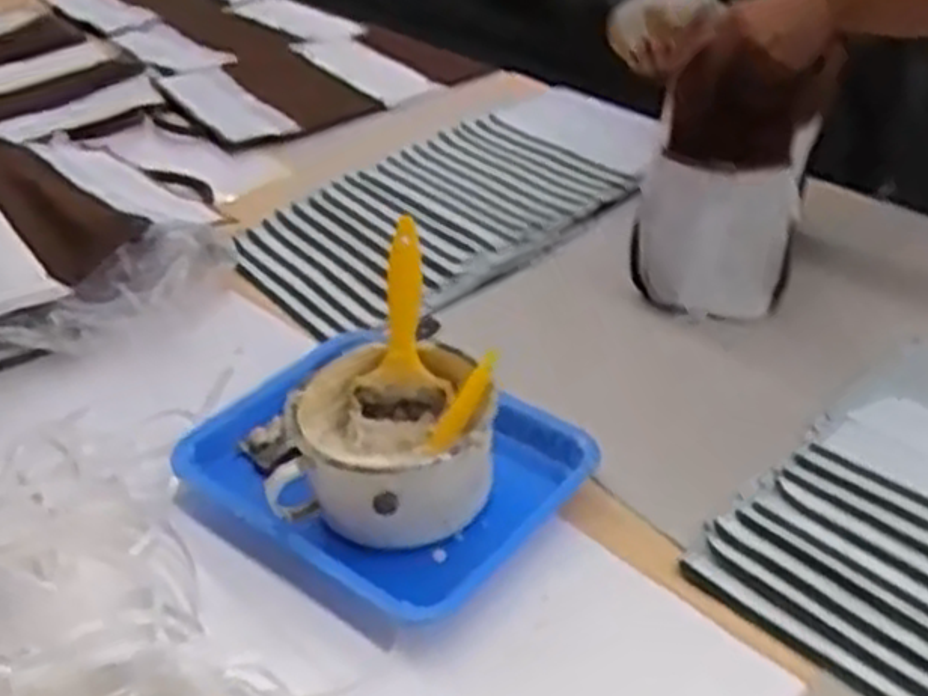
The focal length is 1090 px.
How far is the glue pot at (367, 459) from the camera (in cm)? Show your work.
Edge pixels: (265, 482), (493, 482)
True size ≈ 17.2 cm
Size in the image = 493 − 265 = 228 px
Depth = focal length × true size / size in the image = 1090 × 17.2 / 228 = 82.2 cm
